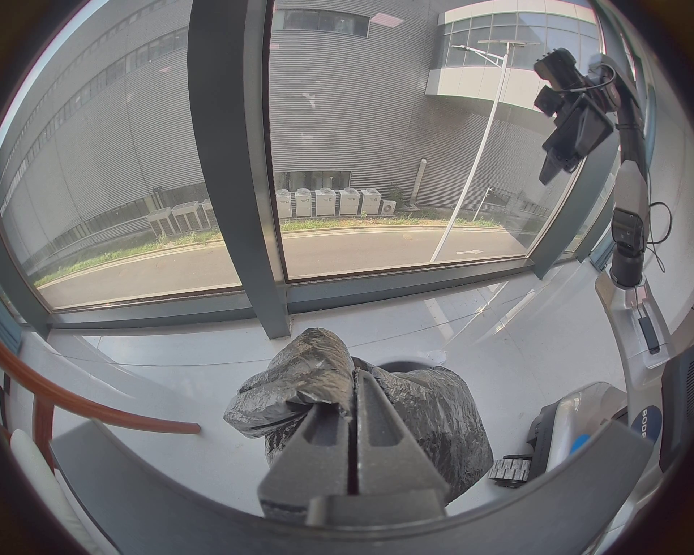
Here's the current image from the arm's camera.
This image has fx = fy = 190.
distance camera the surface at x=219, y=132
14.7 centimetres
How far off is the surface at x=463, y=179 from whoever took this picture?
46.3 centimetres
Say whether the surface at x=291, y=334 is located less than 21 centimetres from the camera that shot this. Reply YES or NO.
NO
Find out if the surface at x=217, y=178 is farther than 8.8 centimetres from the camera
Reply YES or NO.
YES
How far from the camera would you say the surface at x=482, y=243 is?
69.6 centimetres
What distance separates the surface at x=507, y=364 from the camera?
48.0 centimetres
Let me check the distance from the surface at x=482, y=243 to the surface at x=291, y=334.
82.6 centimetres
